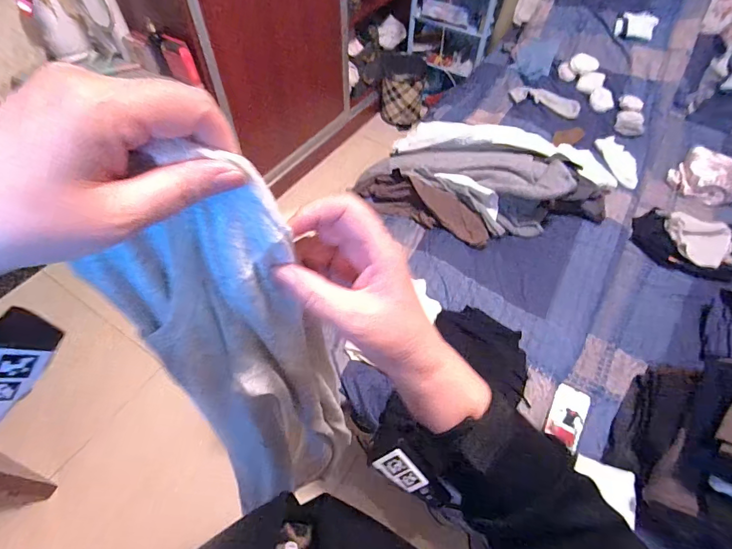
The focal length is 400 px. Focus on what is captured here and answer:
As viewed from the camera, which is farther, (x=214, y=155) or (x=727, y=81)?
(x=727, y=81)

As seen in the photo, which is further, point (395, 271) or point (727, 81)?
point (727, 81)

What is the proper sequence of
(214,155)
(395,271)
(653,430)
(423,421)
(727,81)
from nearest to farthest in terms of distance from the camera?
(214,155)
(395,271)
(423,421)
(653,430)
(727,81)

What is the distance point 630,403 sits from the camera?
2.836 ft

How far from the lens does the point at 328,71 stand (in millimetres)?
1920

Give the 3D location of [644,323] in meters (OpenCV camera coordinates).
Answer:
(0.716, 0.126, 1.033)

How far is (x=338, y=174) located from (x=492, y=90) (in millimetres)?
1123

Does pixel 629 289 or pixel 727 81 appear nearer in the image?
pixel 629 289

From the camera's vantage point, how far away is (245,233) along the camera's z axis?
22.8 centimetres

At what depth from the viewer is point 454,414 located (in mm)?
272

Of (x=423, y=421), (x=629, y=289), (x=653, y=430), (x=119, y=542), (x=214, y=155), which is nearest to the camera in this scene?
(x=214, y=155)

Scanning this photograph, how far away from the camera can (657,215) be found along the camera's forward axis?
1.203 m

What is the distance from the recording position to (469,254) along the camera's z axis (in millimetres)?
1074

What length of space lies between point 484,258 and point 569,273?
0.744 feet

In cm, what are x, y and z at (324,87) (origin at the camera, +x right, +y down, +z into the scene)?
(-20.3, -91.9, 198.0)

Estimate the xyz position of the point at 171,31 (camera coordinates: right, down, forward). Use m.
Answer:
(-0.625, -0.781, 1.291)

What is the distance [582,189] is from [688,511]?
774mm

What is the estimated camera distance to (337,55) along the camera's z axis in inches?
75.50

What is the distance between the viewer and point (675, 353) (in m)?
0.973

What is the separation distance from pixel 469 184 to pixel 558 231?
28.9 cm

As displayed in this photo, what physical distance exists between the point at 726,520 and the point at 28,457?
70.28 inches

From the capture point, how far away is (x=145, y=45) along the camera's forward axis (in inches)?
54.41

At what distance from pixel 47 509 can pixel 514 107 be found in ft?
6.760
